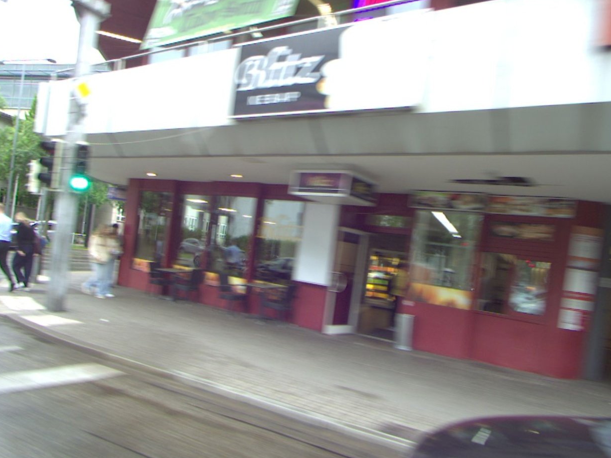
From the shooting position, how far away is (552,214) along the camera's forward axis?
27.6ft

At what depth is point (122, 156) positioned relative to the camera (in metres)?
9.89

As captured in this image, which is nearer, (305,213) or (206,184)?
(305,213)

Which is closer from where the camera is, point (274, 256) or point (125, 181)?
point (125, 181)

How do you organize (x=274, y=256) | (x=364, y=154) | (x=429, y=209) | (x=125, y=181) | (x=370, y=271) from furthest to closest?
1. (x=274, y=256)
2. (x=370, y=271)
3. (x=125, y=181)
4. (x=429, y=209)
5. (x=364, y=154)

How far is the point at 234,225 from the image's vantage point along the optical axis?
20314 millimetres

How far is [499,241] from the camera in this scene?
8.91m

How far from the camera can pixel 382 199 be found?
34.3ft

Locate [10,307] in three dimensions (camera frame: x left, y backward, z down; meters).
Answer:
(5.50, -8.71, 1.40)

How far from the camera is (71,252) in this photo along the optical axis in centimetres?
881

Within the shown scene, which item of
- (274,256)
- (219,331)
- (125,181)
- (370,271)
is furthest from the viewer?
(274,256)

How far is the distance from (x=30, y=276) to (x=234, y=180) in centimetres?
513

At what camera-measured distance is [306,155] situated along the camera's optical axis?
24.5 ft

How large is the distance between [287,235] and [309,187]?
3.03m

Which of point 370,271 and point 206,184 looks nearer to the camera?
point 206,184

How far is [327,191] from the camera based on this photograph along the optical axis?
26.1ft

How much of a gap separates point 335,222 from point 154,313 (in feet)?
13.5

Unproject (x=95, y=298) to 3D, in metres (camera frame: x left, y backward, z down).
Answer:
(4.95, -11.19, 1.56)

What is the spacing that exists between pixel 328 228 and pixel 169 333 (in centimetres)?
378

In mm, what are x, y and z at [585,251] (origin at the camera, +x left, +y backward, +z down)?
(-4519, -8349, 362)

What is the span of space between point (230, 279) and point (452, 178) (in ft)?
18.3

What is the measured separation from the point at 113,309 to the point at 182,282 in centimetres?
296

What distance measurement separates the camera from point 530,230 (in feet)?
28.5
